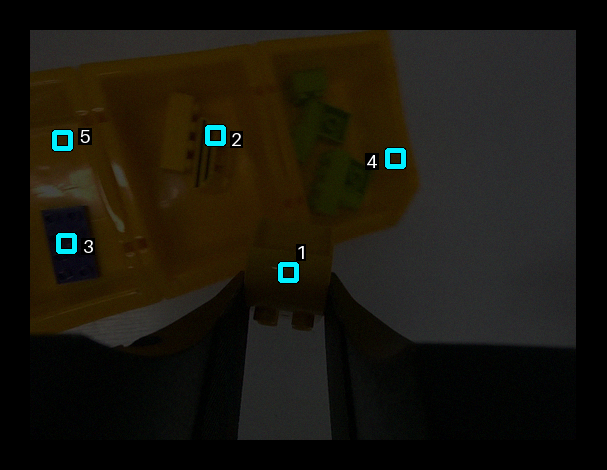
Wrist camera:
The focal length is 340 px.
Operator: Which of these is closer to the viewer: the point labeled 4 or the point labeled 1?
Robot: The point labeled 1 is closest.
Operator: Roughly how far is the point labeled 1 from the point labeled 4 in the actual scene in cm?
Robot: Somewhere around 22 centimeters.
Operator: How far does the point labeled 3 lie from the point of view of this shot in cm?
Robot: Somewhere near 28 centimeters.
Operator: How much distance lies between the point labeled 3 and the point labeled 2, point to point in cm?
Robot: About 15 centimeters, straight-line.
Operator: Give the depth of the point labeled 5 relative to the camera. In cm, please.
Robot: Roughly 28 centimeters.
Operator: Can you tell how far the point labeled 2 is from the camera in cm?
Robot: It's roughly 29 centimeters from the lens.
